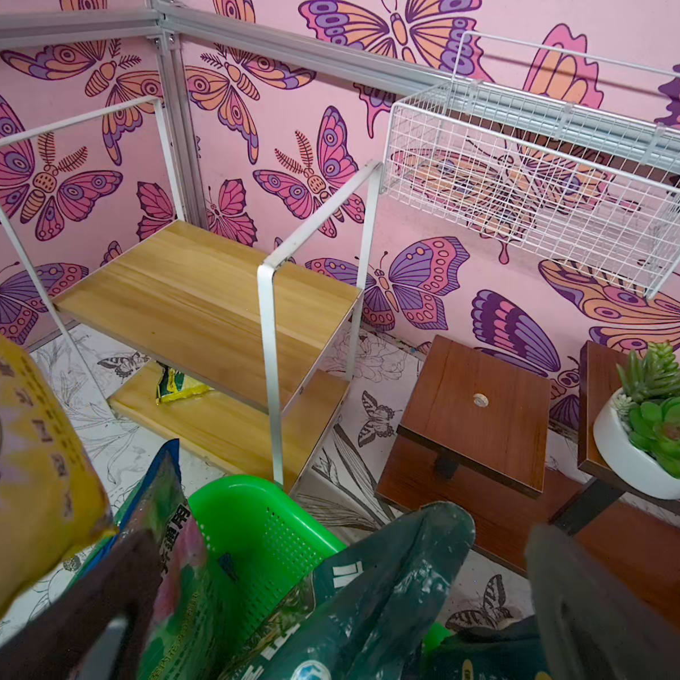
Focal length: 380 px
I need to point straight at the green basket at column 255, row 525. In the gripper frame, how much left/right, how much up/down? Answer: In the tool frame, pointing the fingers straight at the green basket at column 255, row 525 calls for a shift of 4.1 inches left and 11.2 inches down.
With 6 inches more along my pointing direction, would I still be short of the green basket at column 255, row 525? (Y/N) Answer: Y.
